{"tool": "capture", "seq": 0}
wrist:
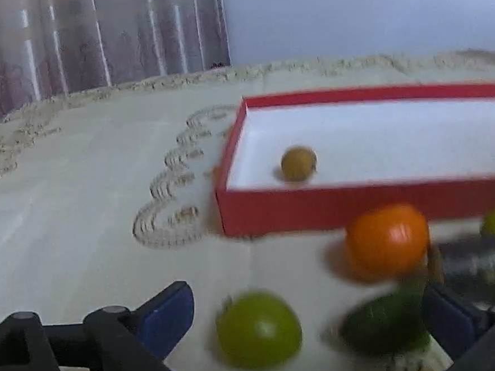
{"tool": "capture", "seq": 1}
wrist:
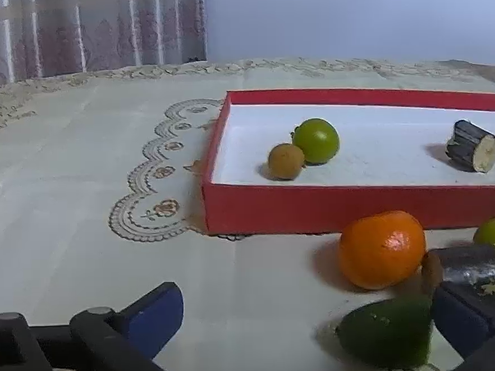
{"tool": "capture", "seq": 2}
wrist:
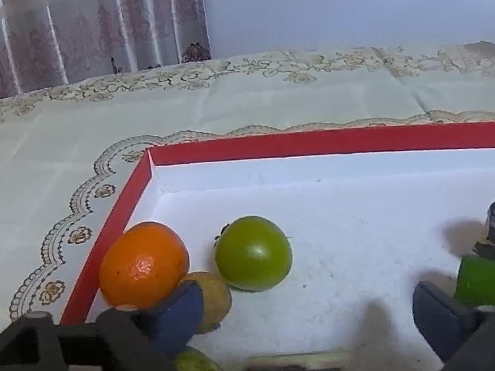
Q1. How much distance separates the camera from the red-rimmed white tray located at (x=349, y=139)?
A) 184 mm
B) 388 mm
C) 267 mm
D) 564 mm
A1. C) 267 mm

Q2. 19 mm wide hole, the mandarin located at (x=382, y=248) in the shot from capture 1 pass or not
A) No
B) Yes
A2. A) No

